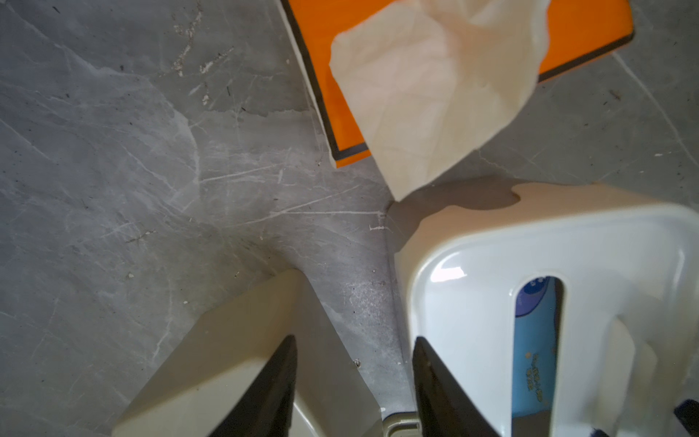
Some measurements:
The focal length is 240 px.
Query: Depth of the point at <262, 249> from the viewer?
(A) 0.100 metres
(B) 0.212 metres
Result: B
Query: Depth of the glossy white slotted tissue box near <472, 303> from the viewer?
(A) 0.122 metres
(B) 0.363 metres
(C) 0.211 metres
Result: A
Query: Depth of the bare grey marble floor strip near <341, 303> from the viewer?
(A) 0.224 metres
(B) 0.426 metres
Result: A
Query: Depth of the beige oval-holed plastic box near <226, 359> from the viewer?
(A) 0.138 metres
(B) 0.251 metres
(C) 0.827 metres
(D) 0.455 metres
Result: A
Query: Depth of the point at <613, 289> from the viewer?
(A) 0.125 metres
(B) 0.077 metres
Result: A
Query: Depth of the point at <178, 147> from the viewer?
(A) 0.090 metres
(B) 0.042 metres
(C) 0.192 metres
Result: C
